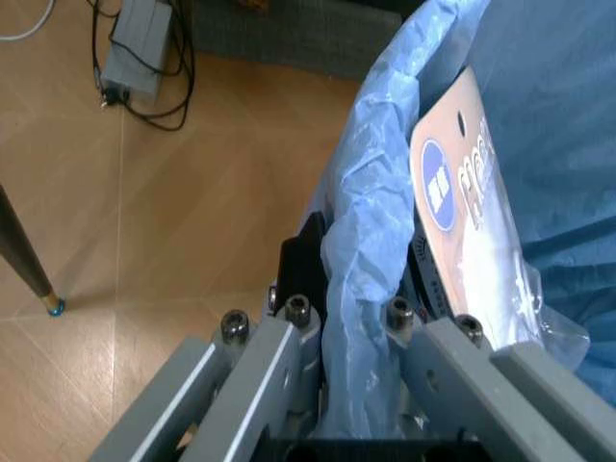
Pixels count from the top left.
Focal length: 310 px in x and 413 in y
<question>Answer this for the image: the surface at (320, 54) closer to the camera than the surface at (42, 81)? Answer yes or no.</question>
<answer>No.</answer>
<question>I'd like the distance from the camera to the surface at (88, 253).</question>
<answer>70.8 cm.</answer>
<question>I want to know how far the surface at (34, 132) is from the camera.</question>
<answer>73.8 cm.</answer>
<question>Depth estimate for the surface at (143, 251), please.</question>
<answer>74.7 cm.</answer>
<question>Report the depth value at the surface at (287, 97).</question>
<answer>100.4 cm.</answer>
